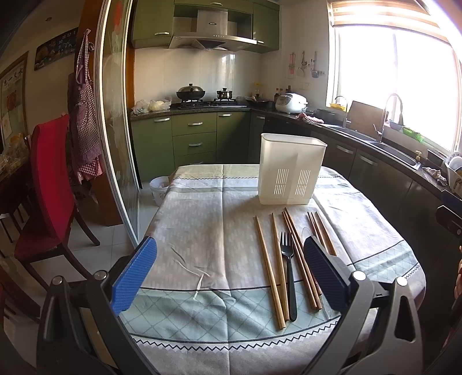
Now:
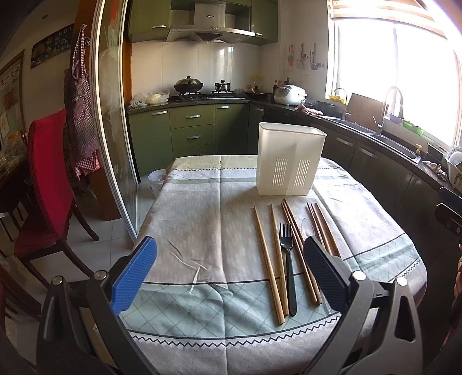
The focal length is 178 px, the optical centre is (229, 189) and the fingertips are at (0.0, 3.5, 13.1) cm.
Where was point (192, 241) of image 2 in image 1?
[195, 249]
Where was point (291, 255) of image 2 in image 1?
[291, 263]
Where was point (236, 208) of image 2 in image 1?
[238, 217]
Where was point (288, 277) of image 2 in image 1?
[289, 284]
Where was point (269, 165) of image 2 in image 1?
[270, 175]
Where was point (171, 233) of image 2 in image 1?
[174, 241]
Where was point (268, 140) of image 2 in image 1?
[270, 151]
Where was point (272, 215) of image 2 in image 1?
[273, 224]
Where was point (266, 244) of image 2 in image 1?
[268, 252]
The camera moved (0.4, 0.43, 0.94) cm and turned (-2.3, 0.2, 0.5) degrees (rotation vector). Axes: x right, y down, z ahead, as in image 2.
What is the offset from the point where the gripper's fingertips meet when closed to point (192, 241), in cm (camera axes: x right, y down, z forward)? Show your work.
In image 1: (195, 249)
Lens distortion: small
With the camera's turn undone = (195, 249) rotated by (2.3, -0.2, -0.5) degrees = (195, 241)
Parallax in x = 195 - 192 = 3 px, too small to triangulate
Depth by eye: about 28.8 cm
Right of the camera: about -6.3 cm
Down from the camera: about 8.8 cm
Offset = (right, down, depth) - fingertips = (-6.3, 8.8, 28.8) - (0.0, 3.5, 13.1) = (-6.3, 5.3, 15.7) cm
If I closed now, would that point be between the fingertips? no
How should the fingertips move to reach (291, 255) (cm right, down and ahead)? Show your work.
In image 1: (291, 263)
Lens distortion: too large to triangulate
Depth by eye: about 26.5 cm
Right of the camera: about 10.1 cm
Down from the camera: about 10.9 cm
Offset = (right, down, depth) - fingertips = (10.1, 10.9, 26.5) - (0.0, 3.5, 13.1) = (10.1, 7.4, 13.4) cm
If I closed now, would that point be between the fingertips? no
